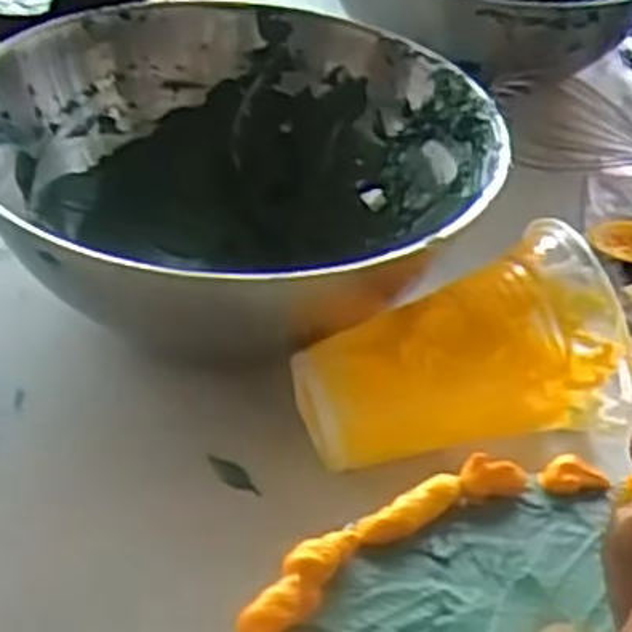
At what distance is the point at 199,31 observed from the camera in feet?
1.856

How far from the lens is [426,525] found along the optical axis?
0.301 m

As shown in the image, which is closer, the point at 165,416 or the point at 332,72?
the point at 165,416

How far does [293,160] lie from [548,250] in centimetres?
19.5

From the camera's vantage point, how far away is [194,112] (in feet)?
1.895

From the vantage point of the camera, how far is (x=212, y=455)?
437 millimetres

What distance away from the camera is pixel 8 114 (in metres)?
0.499

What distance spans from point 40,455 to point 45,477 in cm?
1.2

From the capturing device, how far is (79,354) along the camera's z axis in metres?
0.473

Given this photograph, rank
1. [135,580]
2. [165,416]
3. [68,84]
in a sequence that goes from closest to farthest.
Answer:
[135,580], [165,416], [68,84]

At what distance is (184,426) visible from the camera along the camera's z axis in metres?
0.446

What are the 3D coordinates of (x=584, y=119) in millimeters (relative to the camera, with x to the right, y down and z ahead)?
(167, -122, 646)

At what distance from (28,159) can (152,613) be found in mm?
243

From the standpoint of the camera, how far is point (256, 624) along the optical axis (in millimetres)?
265

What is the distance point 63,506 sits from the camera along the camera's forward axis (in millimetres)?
412

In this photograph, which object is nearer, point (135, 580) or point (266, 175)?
point (135, 580)

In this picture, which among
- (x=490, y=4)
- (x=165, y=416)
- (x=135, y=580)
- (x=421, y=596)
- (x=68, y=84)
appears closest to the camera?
(x=421, y=596)

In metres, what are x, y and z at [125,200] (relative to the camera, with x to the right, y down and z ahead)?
(-0.099, -0.060, 0.542)

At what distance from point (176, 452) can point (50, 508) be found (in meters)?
0.056

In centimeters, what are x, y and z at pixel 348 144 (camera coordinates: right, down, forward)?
(1.7, -9.3, 56.5)

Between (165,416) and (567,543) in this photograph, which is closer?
(567,543)

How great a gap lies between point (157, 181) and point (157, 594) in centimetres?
24.9

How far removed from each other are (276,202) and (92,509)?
0.713 feet
